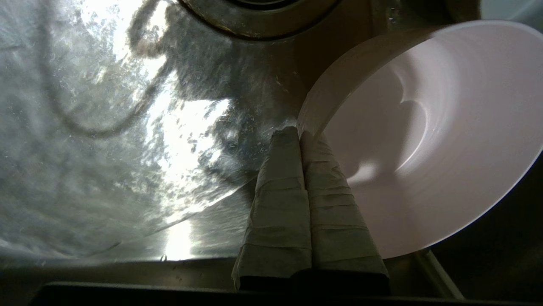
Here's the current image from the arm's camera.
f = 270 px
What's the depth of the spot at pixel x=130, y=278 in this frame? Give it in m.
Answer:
0.268 m
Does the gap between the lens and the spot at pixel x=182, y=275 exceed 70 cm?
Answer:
no
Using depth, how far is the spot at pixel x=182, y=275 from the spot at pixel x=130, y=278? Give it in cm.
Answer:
5.0 cm
